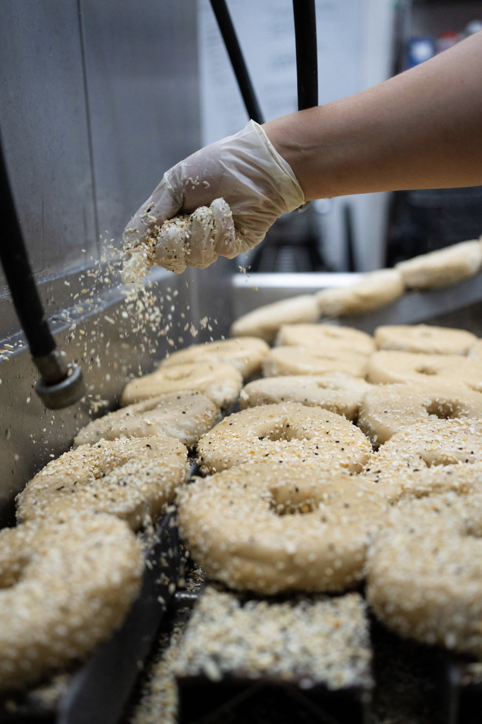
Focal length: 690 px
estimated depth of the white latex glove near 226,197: 504 millimeters
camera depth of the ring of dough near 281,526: 355 millimeters
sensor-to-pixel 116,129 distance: 650 millimeters
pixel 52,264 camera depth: 552 millimeters
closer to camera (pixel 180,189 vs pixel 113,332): pixel 180,189
